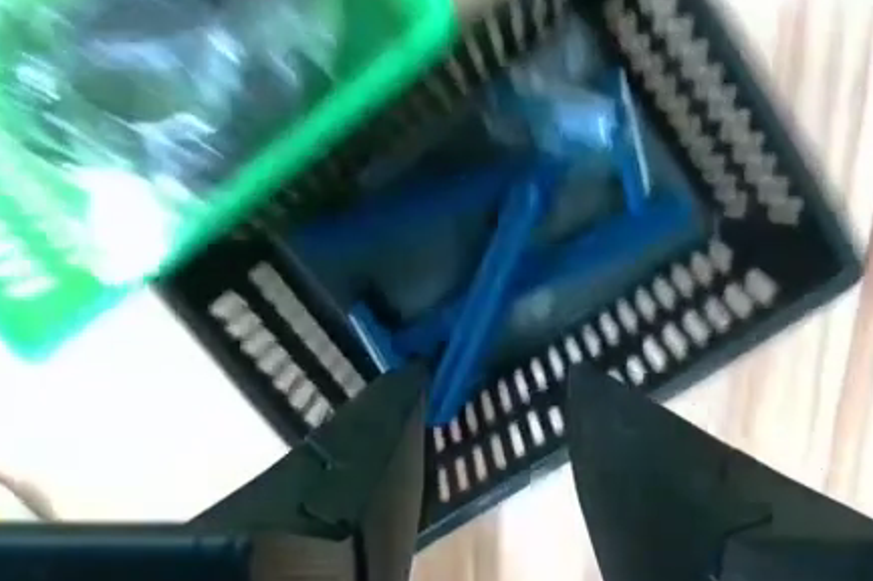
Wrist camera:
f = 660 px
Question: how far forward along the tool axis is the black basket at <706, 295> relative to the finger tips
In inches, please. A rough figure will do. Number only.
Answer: 3

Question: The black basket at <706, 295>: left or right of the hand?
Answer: right

